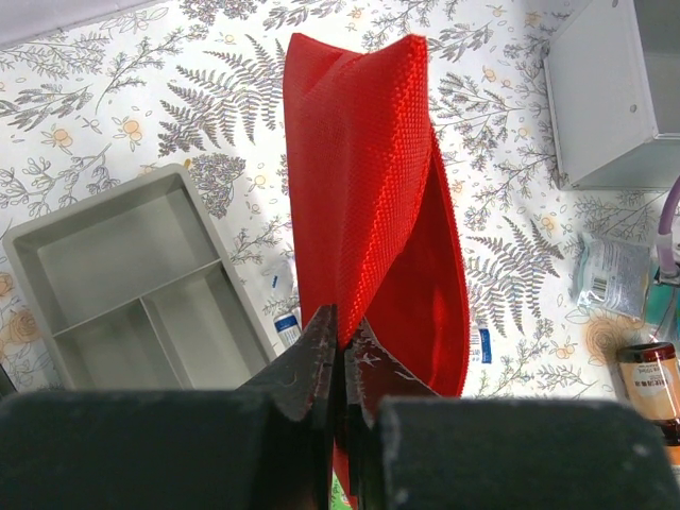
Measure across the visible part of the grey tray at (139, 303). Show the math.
True span ≈ 14.2 cm
Edges: (47, 342), (229, 260)
Span in pixels = sqrt((229 - 47)^2 + (342 - 260)^2) = 200 px
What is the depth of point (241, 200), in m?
0.402
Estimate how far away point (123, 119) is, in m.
0.400
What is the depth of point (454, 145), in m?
0.443
